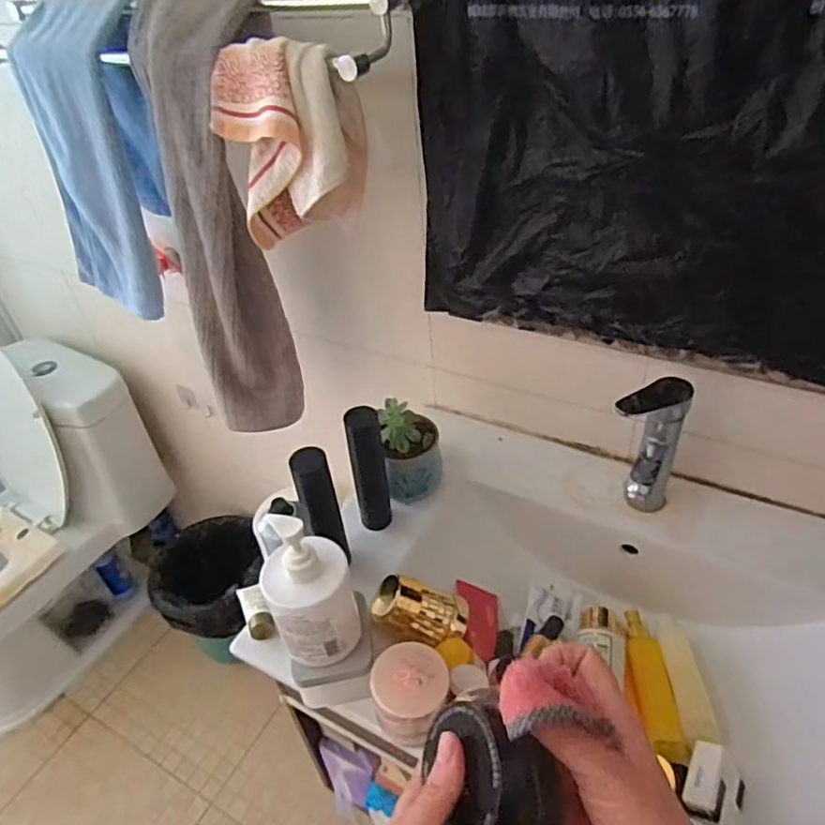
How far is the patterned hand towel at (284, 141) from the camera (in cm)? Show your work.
Edge pixels: (271, 37), (270, 249)
Physical span ≈ 22.8 cm
Span in the image = sqrt((271 - 270)^2 + (249 - 37)^2) = 212 px
Focal length ≈ 600 px
Depth = focal length * physical span / span in the image = 600 * 22.8 / 212 = 64.5 cm
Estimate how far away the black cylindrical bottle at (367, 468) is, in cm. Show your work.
Edge pixels: (357, 406), (378, 531)
Physical span ≈ 15.8 cm
Span in the image = sqrt((378 - 357)^2 + (531 - 406)^2) = 127 px
Depth = focal length * physical span / span in the image = 600 * 15.8 / 127 = 74.6 cm
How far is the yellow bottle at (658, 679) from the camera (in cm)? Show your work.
Edge pixels: (629, 609), (672, 763)
Physical span ≈ 18.9 cm
Span in the image = sqrt((672 - 629)^2 + (763 - 609)^2) = 160 px
Depth = focal length * physical span / span in the image = 600 * 18.9 / 160 = 70.9 cm
